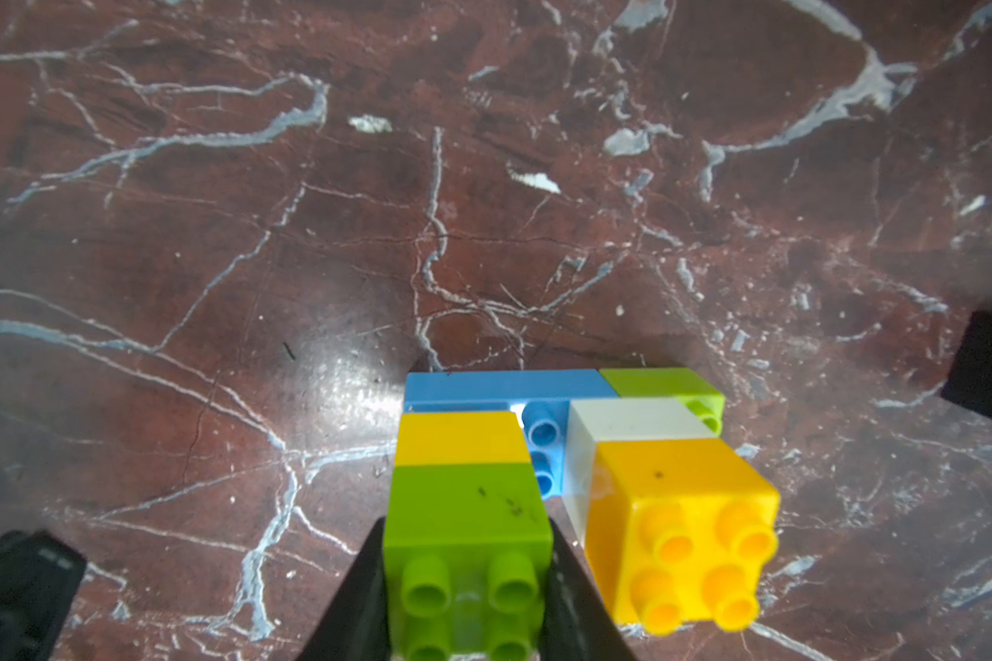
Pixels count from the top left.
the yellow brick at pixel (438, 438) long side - 31 millimeters
